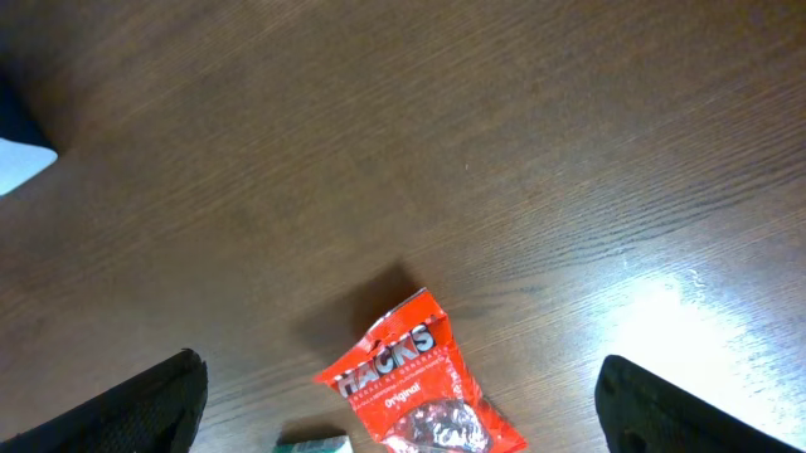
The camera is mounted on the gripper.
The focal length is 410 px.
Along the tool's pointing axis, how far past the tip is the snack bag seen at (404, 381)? Around 0.163 meters forward.
